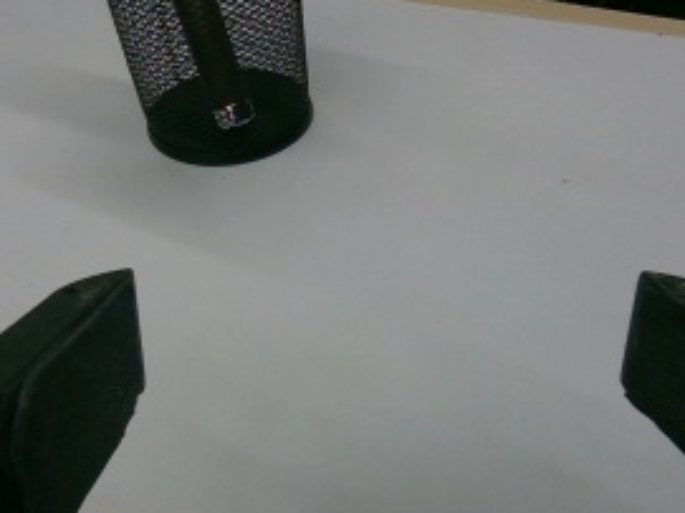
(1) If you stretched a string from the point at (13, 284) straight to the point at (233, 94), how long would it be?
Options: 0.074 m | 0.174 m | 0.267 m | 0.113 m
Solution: 0.113 m
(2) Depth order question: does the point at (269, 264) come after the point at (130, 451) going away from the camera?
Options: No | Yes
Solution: Yes
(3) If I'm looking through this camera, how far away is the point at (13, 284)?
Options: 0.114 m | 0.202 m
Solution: 0.202 m
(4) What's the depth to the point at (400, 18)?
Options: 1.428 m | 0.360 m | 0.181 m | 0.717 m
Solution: 0.360 m
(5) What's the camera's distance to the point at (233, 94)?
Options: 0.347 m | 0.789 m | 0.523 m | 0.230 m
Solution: 0.230 m
